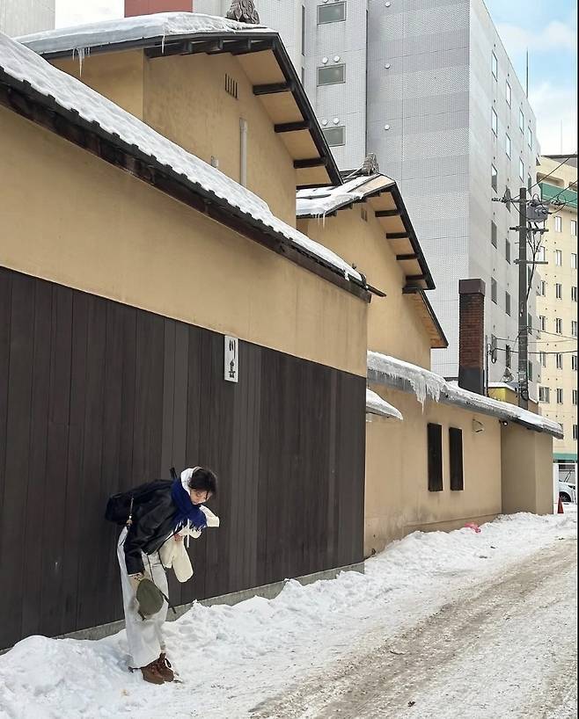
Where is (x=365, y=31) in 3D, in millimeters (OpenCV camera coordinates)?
(3601, -15547, 45250)

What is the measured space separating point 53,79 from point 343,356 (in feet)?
20.8

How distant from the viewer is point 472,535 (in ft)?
62.9

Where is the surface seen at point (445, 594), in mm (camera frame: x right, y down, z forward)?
(1882, 2836, 11523)

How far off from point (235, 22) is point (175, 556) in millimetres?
8028

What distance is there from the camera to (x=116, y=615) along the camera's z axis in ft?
24.3

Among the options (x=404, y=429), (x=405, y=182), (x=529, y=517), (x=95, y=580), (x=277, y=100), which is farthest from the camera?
(x=405, y=182)

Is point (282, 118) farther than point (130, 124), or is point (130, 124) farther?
point (282, 118)

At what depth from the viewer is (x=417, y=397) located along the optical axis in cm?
1692

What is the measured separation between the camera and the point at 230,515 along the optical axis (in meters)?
9.31

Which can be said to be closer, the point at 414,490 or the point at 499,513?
the point at 414,490

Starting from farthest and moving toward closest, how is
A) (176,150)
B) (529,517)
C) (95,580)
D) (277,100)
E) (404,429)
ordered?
(529,517) > (404,429) > (277,100) > (176,150) > (95,580)

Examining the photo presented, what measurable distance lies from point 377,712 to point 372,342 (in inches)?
509

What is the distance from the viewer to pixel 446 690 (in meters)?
6.71

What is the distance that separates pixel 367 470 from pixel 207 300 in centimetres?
683

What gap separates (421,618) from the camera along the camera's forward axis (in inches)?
385

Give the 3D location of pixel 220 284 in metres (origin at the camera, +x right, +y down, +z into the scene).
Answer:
(-0.67, -0.73, 9.24)

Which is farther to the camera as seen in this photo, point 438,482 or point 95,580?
point 438,482

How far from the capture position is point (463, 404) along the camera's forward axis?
19.8 metres

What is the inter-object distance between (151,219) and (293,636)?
3929 millimetres

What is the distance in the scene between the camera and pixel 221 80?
42.8 feet

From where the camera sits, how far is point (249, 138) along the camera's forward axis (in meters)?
13.9

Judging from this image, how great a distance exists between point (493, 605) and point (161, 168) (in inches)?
241
